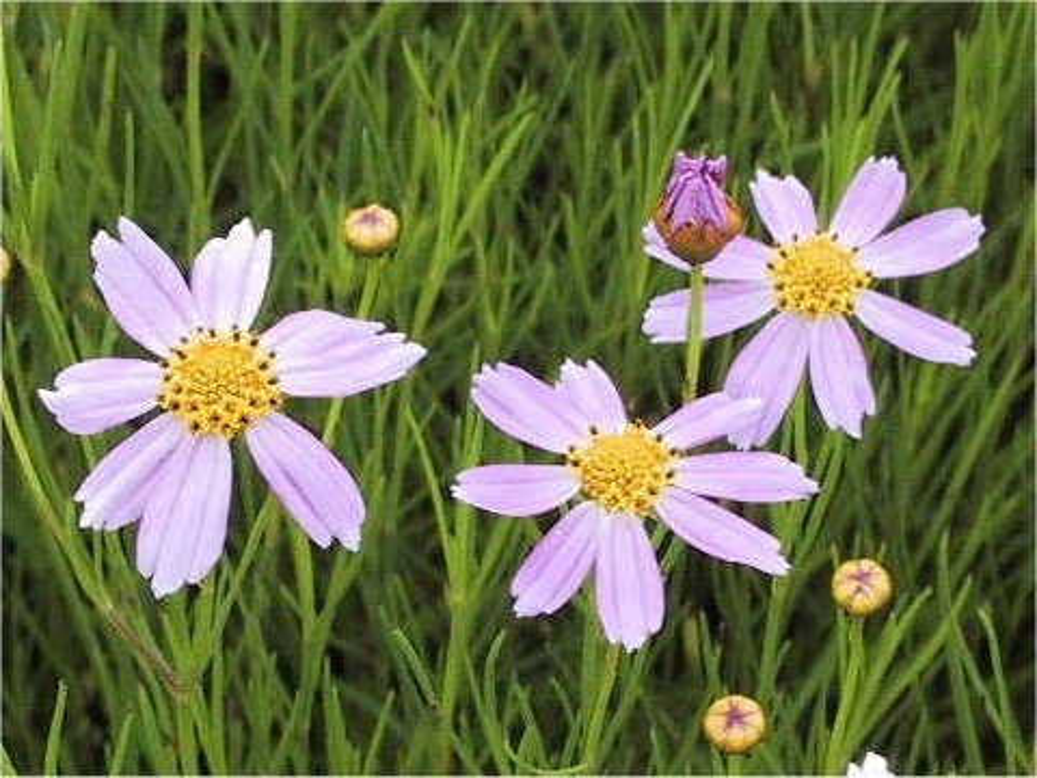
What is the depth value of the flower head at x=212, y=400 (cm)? 21.2cm
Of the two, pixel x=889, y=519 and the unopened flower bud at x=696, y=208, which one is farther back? Pixel x=889, y=519
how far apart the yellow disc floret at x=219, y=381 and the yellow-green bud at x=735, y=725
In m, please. 0.044m
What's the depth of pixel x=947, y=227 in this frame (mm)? 235mm
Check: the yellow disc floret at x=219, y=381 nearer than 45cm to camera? Yes
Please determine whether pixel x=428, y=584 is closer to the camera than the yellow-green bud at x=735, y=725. No
